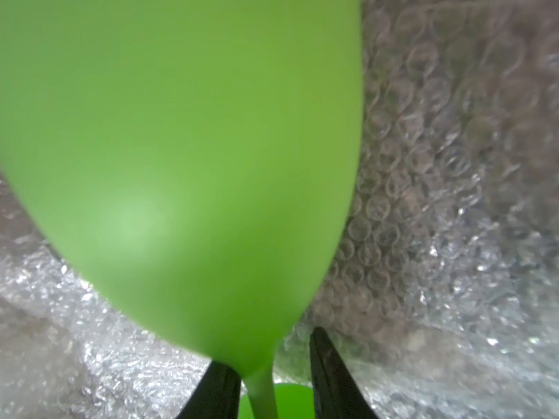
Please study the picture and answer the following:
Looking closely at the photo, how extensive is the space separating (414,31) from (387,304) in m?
0.094

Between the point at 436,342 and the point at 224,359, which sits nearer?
the point at 224,359

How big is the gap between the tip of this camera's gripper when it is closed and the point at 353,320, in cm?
3.6

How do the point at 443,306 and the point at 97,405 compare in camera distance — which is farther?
the point at 97,405

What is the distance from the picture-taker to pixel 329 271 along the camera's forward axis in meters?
0.106

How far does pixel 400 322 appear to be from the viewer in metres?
0.100

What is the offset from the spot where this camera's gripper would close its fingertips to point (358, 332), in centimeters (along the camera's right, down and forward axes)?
(3.7, 0.2, 1.2)

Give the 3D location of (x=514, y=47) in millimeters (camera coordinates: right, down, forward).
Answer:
(68, -44, 69)

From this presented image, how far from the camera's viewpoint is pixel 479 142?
0.077 metres

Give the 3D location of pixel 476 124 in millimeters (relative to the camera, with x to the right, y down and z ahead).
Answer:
(63, -25, 76)

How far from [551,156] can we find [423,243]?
0.042 meters

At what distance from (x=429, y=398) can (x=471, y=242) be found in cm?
6.8

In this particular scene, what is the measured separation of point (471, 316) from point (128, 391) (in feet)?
0.658

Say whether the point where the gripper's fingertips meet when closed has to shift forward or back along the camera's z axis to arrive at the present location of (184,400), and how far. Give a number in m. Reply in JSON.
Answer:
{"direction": "forward", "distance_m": 0.051}

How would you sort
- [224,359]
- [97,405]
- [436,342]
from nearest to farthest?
[224,359] < [436,342] < [97,405]

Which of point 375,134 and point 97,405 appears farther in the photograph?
point 97,405

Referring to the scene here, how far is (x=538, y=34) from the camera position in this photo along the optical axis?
0.221 feet

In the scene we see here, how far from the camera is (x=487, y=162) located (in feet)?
0.254

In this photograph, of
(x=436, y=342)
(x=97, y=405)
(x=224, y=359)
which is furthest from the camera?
(x=97, y=405)

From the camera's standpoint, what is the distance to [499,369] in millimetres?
91

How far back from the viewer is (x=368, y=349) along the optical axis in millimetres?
108

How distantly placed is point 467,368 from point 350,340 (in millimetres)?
45

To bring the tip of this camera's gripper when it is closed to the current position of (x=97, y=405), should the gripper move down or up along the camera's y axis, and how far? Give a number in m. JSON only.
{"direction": "down", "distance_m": 0.078}

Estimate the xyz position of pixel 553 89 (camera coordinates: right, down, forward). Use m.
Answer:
(0.079, -0.032, 0.069)

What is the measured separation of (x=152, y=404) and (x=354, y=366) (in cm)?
13.7

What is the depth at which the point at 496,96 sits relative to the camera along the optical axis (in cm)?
7.3

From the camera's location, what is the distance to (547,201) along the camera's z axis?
7.4 centimetres
